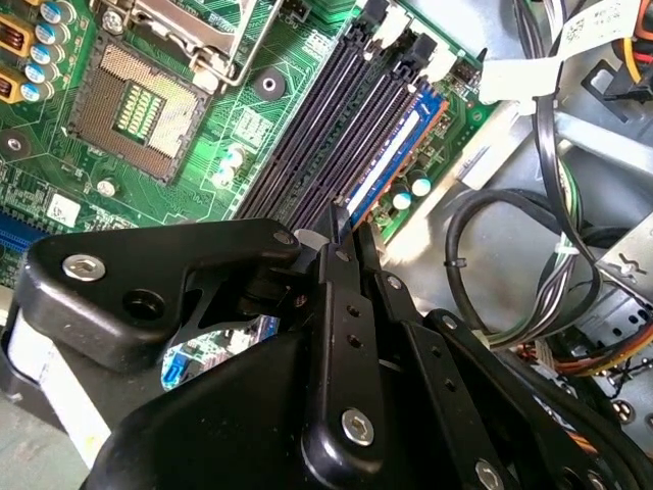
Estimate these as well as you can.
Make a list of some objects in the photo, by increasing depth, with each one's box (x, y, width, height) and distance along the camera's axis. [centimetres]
1. black cable bundle: [514, 0, 88, 310], 13.5 cm
2. blue RAM module: [347, 86, 101, 140], 15.1 cm
3. green motherboard: [0, 0, 492, 234], 16.0 cm
4. black cable bundle: [445, 189, 184, 159], 18.8 cm

